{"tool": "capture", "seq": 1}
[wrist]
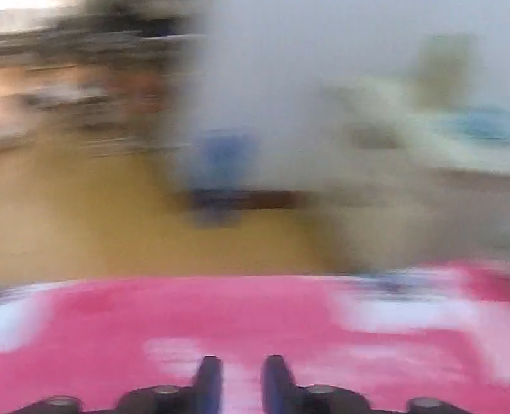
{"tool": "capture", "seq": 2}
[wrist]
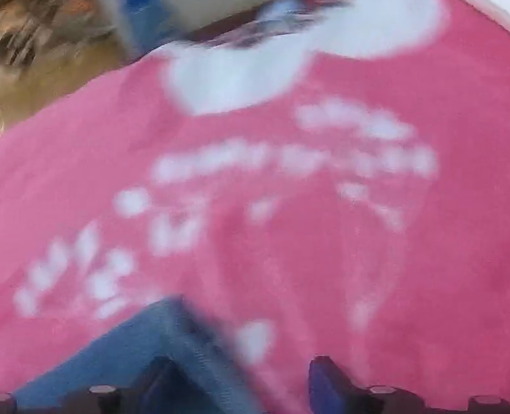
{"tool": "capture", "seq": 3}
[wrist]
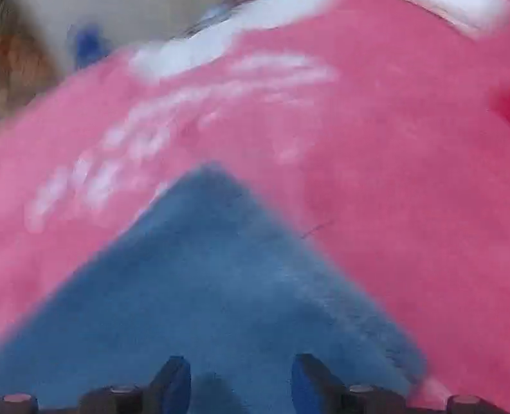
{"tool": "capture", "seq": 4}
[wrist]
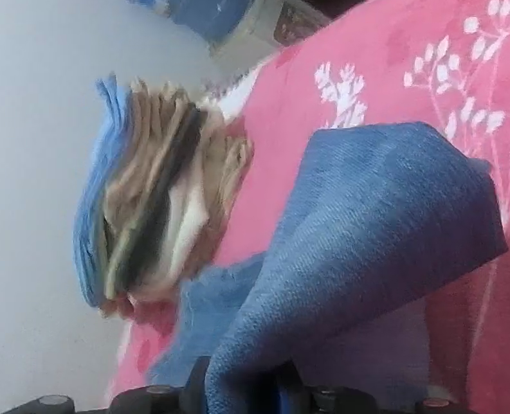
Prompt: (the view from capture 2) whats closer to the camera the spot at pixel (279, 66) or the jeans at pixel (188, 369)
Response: the jeans at pixel (188, 369)

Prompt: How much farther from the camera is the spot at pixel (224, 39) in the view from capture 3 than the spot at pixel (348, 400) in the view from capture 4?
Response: 28.8 centimeters

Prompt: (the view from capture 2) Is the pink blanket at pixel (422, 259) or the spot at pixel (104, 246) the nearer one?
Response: the pink blanket at pixel (422, 259)

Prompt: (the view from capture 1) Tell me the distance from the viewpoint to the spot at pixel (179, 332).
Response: 46.1 centimeters

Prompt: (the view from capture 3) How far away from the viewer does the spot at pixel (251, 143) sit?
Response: 26.8 centimeters

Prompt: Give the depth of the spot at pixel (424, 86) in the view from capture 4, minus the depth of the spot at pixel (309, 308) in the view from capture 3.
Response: 19.8 centimeters

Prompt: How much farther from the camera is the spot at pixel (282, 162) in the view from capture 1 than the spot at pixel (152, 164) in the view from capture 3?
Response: 115.2 centimeters

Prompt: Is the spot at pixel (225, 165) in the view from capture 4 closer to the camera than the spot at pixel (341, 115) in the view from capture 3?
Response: no

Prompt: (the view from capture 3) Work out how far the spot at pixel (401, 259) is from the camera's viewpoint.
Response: 18.8 centimeters

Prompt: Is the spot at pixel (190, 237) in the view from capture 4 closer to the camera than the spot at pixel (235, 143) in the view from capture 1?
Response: yes

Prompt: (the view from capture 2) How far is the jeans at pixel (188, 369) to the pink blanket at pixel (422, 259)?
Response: 9.7 centimeters

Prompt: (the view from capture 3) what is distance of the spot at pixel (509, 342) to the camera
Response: 15.0 centimeters

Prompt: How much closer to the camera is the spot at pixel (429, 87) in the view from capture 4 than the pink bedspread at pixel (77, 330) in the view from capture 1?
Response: 8.9 centimeters

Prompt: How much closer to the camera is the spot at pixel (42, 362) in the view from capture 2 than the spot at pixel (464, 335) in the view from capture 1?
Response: 31.9 centimeters

